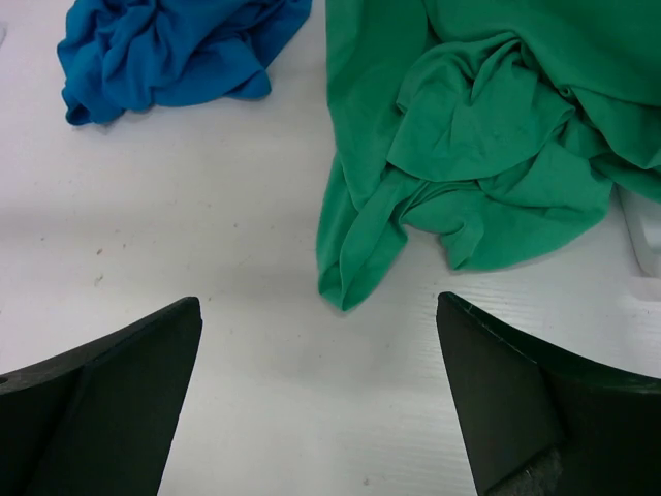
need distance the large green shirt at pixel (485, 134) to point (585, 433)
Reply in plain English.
Straight-line distance, the large green shirt at pixel (485, 134) to point (585, 433): 23.6 cm.
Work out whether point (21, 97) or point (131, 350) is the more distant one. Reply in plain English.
Seen from the camera, of point (21, 97) and point (131, 350) the further one is point (21, 97).
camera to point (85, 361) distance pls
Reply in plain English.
Point (85, 361) lies at roughly 8.7 cm from the camera.
